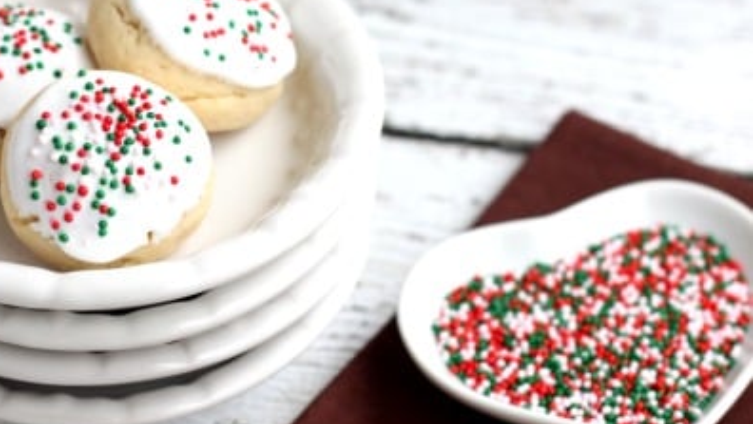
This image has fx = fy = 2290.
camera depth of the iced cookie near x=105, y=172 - 18 inches
